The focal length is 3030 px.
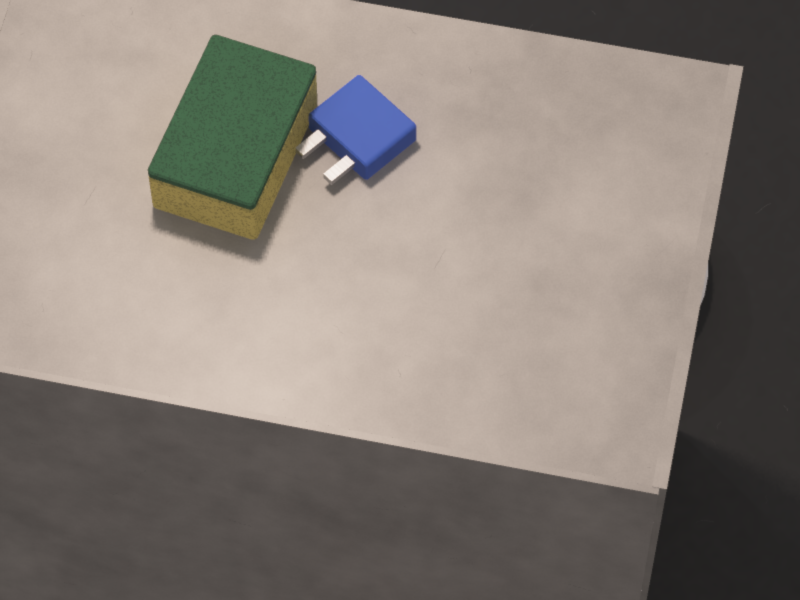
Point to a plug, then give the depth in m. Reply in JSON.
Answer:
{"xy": [358, 130], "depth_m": 1.597}

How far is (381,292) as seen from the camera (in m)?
1.569

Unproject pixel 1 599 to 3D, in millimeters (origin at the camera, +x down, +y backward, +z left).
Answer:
(181, -1827, 241)

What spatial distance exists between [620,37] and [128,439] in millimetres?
711

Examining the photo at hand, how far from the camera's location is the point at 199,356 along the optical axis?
1.551 metres

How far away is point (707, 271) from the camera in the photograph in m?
2.060

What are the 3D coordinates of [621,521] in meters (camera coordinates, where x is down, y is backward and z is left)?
(0.113, -1.551, -0.113)

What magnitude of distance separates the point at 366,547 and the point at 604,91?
27.9 centimetres

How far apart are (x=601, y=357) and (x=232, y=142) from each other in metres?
0.221

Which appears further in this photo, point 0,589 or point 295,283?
point 0,589

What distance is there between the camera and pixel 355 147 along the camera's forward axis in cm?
159.2

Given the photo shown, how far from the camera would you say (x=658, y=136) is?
1.615 m

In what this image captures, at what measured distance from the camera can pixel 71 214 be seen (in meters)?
1.592

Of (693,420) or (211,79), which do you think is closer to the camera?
(211,79)

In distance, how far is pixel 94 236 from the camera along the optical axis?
1585 millimetres

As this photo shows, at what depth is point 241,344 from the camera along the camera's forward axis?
5.101 feet

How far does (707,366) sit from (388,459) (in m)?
0.550

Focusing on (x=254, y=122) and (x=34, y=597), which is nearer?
(x=254, y=122)
